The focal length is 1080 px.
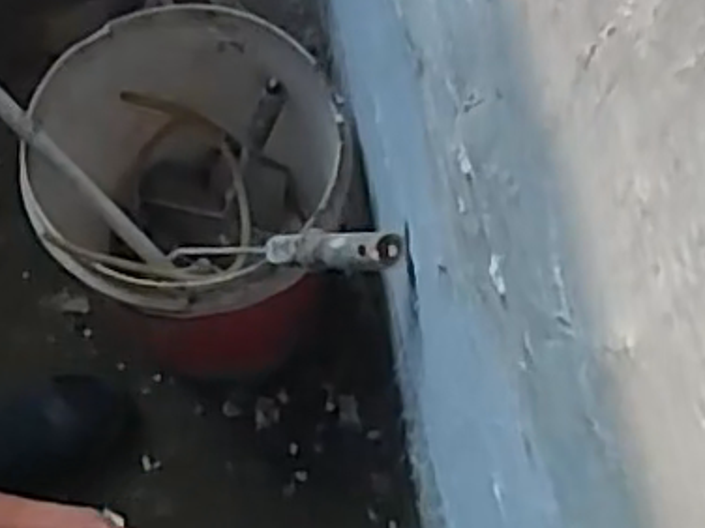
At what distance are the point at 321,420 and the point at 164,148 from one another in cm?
39.2

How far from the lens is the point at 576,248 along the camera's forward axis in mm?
371

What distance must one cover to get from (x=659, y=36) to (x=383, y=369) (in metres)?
1.104

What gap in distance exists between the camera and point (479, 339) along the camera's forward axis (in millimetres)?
603

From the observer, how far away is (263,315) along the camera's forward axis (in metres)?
1.361

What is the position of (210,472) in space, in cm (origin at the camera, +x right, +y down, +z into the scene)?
(-17.8, 26.1, 136.6)

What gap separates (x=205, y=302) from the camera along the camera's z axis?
3.310 feet

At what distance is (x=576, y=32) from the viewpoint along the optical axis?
0.324 m

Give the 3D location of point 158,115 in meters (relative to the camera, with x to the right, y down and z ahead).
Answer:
(-0.229, -0.177, 1.270)

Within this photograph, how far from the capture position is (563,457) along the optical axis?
0.456 m

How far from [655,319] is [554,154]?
0.094 metres

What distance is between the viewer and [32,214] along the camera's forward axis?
1.010 m

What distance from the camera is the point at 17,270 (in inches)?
55.76

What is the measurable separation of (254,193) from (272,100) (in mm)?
219

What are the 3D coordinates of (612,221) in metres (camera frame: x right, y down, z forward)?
(0.078, -0.013, 0.326)

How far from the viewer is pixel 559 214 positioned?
0.382 m
